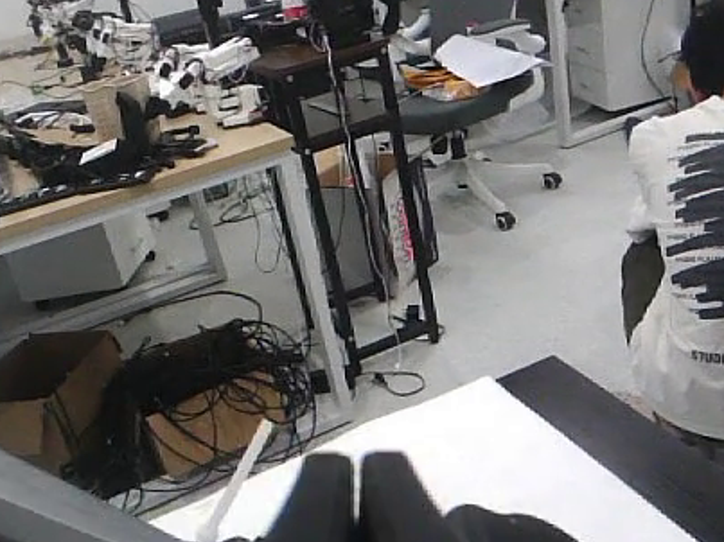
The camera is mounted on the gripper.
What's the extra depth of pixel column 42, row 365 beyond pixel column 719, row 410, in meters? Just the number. 0.74
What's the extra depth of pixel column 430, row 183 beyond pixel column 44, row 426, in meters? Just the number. 1.33
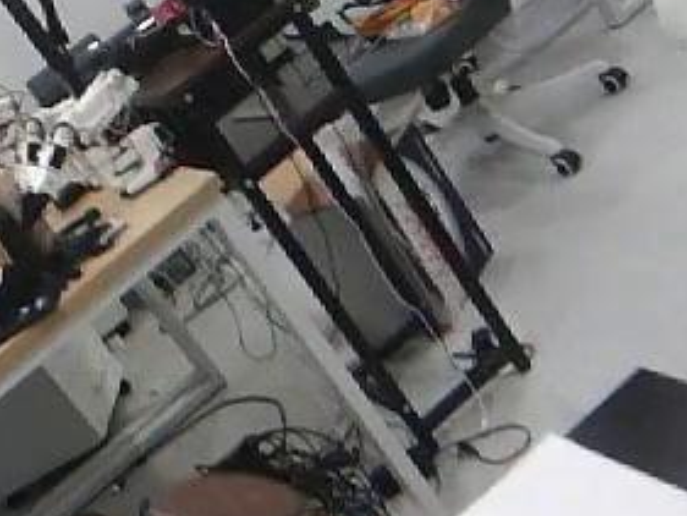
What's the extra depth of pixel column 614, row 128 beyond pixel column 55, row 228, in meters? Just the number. 1.01
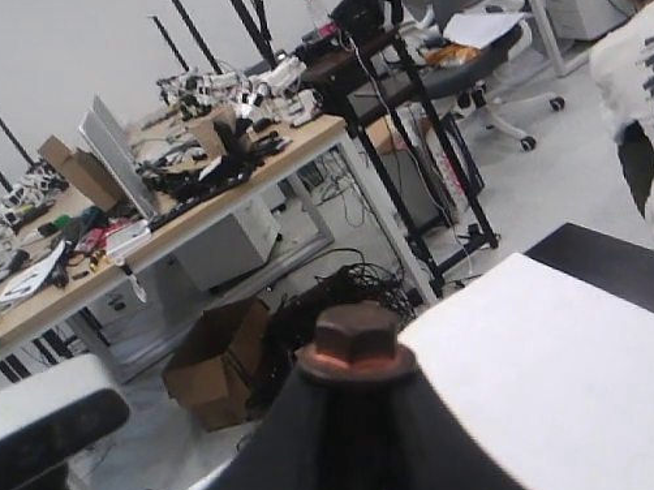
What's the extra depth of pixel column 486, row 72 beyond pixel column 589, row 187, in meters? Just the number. 0.46
